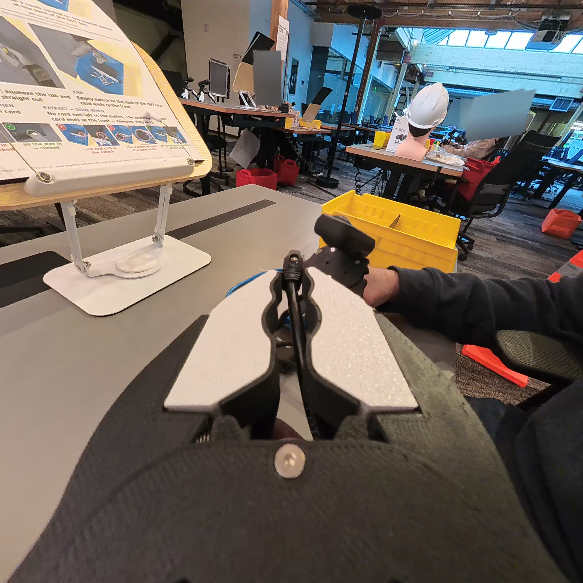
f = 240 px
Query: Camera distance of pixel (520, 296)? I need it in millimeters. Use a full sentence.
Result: Looking through the camera, pixel (520, 296) is about 353 mm away.
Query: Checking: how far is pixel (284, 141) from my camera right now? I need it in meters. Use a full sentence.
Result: From where the picture was taken, pixel (284, 141) is about 3.309 m away.
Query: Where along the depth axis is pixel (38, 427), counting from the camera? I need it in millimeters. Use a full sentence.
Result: Along the camera's viewing axis, pixel (38, 427) is 231 mm out.
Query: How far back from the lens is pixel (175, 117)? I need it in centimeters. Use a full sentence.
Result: In this image, the depth of pixel (175, 117) is roughly 41.8 cm.
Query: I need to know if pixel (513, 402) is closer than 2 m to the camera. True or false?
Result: true
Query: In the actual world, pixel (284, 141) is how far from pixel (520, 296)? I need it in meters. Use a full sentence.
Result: The real-world distance between pixel (284, 141) and pixel (520, 296) is approximately 3.619 m.
